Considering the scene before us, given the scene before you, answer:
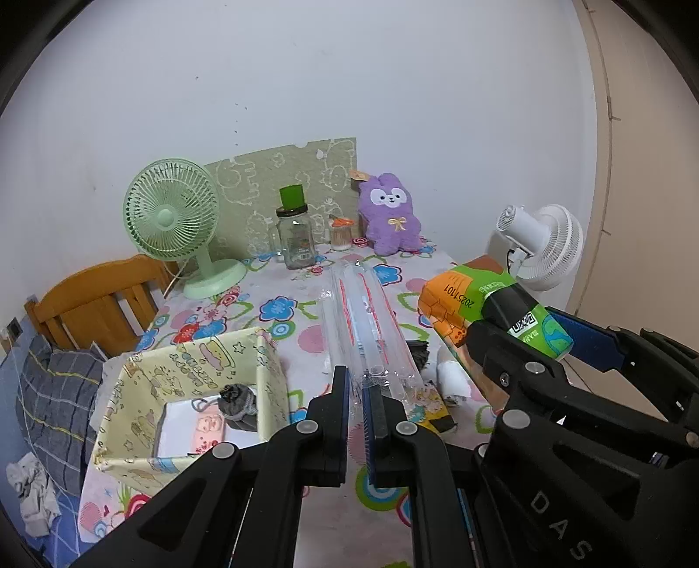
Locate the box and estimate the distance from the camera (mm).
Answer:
(192, 393), 291 mm

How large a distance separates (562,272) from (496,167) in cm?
38.8

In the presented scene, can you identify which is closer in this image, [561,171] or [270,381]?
[270,381]

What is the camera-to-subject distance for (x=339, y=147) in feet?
1.973

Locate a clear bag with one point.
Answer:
(365, 326)

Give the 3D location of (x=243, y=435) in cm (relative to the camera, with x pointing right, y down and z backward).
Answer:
(-12.3, 14.8, -26.2)

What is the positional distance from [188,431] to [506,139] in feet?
3.428

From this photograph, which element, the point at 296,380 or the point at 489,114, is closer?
the point at 296,380

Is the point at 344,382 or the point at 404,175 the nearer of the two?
the point at 344,382

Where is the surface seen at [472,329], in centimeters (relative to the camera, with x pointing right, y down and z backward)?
(5.3, 1.1, -11.1)

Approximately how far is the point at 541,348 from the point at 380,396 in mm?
75

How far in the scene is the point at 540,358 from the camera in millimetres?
73

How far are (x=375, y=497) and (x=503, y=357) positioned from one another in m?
0.204

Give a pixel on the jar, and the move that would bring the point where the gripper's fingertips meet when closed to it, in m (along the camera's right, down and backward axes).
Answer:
[297,240], offset (-0.120, -0.176, -0.441)

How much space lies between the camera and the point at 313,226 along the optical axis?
0.707 meters

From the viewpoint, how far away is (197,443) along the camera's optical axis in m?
0.241

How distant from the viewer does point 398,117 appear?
57.4 cm

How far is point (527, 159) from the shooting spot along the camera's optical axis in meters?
0.677

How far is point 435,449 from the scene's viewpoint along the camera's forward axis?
65 millimetres

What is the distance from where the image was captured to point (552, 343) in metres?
0.098
